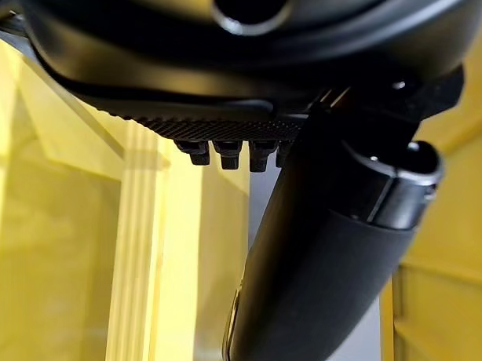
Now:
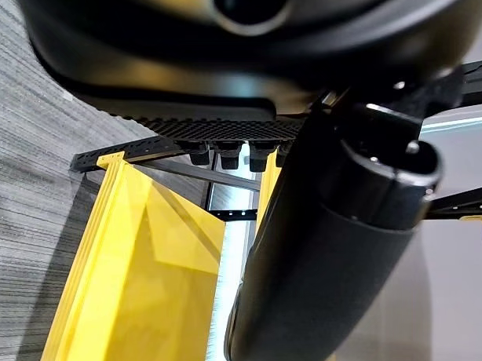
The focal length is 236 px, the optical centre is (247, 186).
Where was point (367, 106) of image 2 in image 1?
moved
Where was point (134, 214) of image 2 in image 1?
[4, 96]
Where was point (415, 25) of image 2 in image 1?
on the gripper
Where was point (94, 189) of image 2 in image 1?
out of view
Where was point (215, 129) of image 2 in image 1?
on the gripper
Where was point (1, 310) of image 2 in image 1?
out of view
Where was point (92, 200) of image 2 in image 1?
out of view
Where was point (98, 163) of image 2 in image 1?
out of view
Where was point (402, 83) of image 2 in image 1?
on the gripper
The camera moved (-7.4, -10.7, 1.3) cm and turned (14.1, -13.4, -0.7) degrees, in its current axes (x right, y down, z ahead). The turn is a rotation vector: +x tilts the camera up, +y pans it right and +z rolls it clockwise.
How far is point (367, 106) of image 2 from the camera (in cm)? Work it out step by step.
Match in image 1: it moved, so can't triangulate
Estimated depth: about 5.2 cm
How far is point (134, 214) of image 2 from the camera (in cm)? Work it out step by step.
Match in image 1: (4, 96)
Lens distortion: too large to triangulate
Estimated depth: about 50.3 cm
